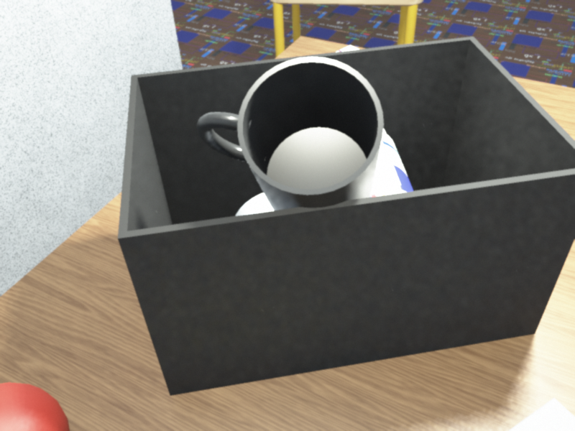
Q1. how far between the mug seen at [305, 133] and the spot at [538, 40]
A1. 2.251 m

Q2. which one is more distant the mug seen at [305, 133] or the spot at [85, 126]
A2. the spot at [85, 126]

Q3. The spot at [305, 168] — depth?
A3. 0.419 m

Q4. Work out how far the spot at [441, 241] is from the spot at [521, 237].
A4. 0.058 m

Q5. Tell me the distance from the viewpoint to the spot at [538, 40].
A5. 2.321 m

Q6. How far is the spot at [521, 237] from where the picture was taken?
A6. 0.383 m

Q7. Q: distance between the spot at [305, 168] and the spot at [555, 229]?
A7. 0.178 m

